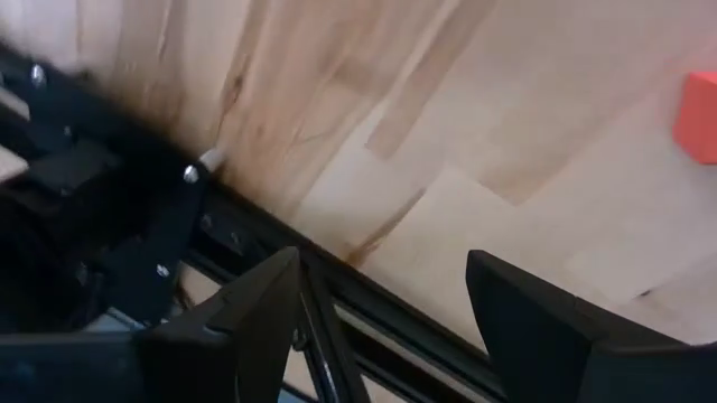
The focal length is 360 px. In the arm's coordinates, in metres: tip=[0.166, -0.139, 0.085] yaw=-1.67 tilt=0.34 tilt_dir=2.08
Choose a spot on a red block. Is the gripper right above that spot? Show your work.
Red block: pixel (696, 127)
Where the gripper would land: (433, 147)
Offset right in the image ~ 0.105 m
Offset up in the image ~ 0.025 m
Image right, in the arm's axes = (cos(yaw), sin(yaw)) = (cos(-1.67), sin(-1.67)) = (-0.099, -0.995)
Image up, in the arm's axes = (-sin(yaw), cos(yaw)) = (0.995, -0.099)
Move = offset right * image right + offset up * image up = 0.105 * (-0.099, -0.995) + 0.025 * (0.995, -0.099) = (0.014, -0.107) m
Goal = tip + move = (0.166, -0.139) + (0.014, -0.107) = (0.180, -0.246) m
Length of the move = sqrt(0.014**2 + (-0.107)**2) = 0.108 m
Lined up (within 0.02 m)? 0.108 >= 0.02, so no
